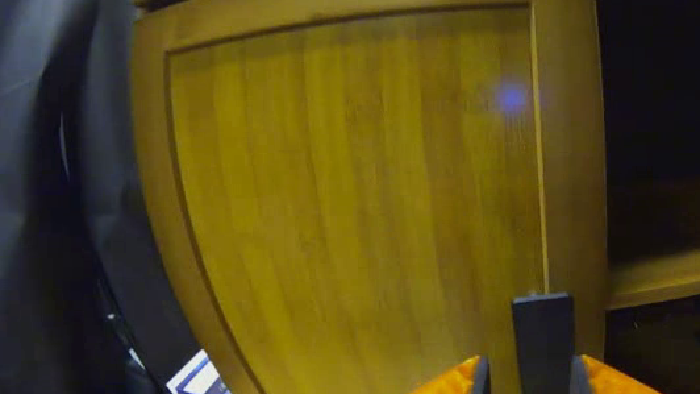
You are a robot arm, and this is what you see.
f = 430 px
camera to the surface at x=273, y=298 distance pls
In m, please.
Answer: 0.249
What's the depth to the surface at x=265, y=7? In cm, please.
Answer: 19.3
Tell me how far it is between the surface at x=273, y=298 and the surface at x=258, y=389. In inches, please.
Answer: 4.0
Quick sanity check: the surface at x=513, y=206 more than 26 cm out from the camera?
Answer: no
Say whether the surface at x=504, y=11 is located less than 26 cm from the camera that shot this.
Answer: yes
